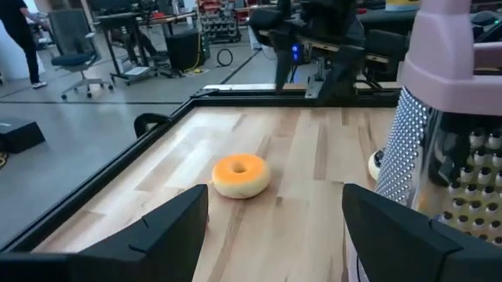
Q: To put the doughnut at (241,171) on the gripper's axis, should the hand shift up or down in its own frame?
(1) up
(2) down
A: (2) down
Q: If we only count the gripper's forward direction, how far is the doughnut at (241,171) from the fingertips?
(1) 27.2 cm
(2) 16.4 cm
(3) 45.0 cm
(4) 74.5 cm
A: (1) 27.2 cm
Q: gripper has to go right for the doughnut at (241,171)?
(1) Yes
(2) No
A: (2) No
